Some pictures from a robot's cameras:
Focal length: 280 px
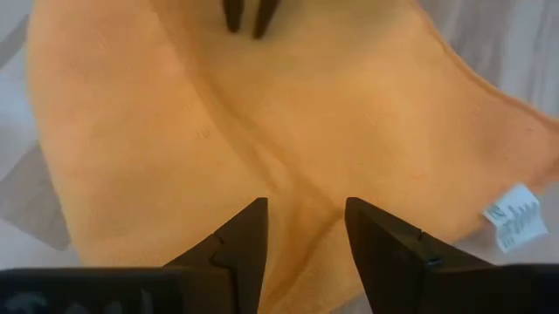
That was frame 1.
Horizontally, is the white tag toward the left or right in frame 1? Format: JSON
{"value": "right"}
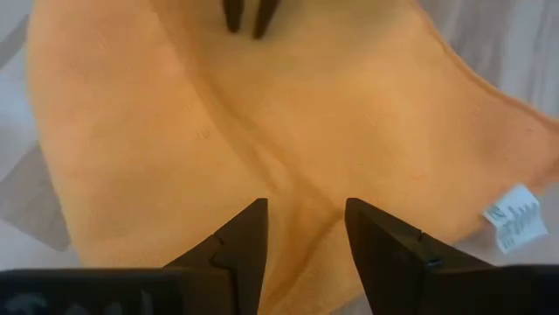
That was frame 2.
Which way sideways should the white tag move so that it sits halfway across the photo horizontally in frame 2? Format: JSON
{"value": "left"}
